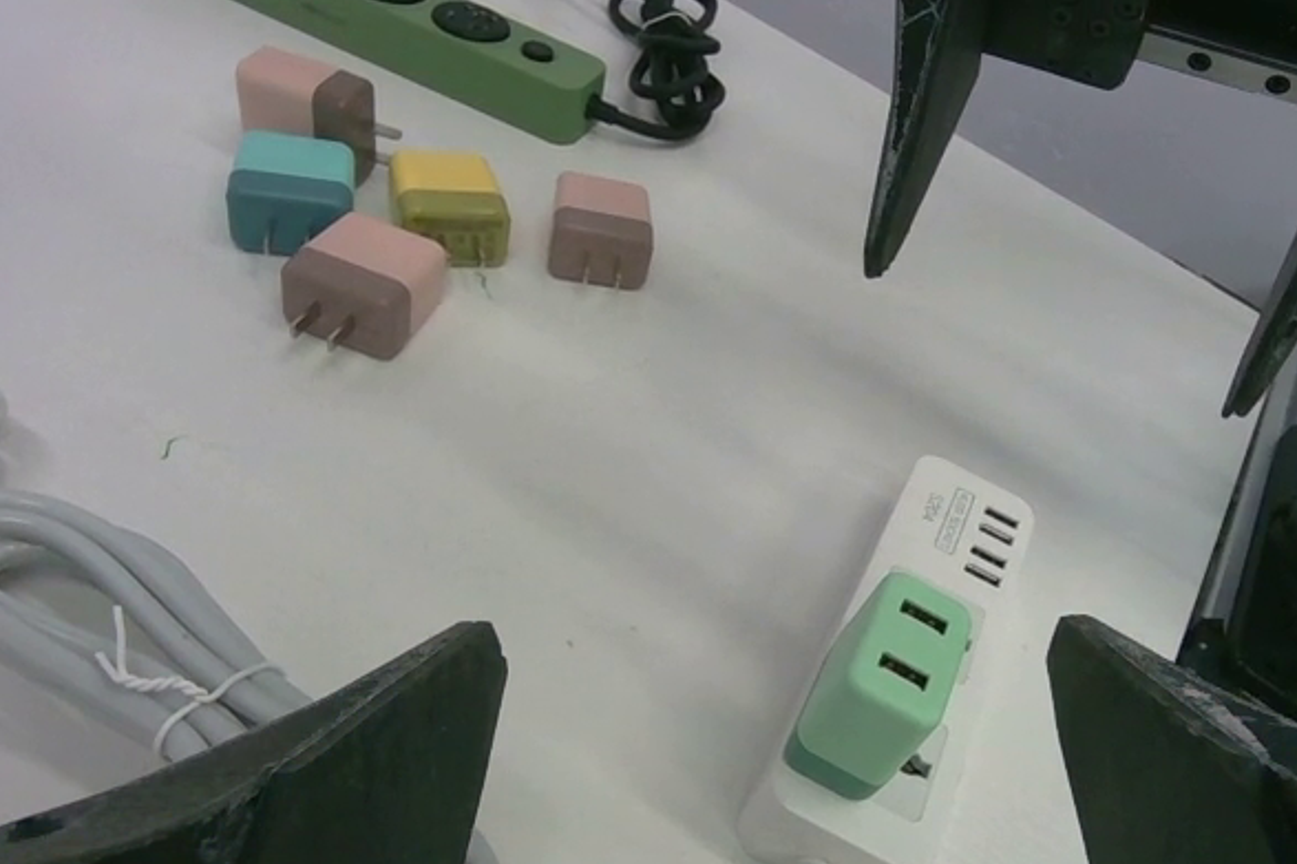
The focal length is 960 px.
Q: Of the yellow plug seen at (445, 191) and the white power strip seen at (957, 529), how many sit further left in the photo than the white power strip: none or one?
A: one
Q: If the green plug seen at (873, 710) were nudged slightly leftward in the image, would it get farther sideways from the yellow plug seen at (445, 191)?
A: no
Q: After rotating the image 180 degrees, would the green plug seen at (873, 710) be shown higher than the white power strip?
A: yes
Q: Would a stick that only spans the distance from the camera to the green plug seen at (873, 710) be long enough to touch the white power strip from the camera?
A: no
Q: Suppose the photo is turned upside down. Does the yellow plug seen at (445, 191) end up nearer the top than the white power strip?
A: no
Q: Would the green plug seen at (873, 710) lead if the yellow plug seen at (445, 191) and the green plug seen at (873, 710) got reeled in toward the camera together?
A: yes
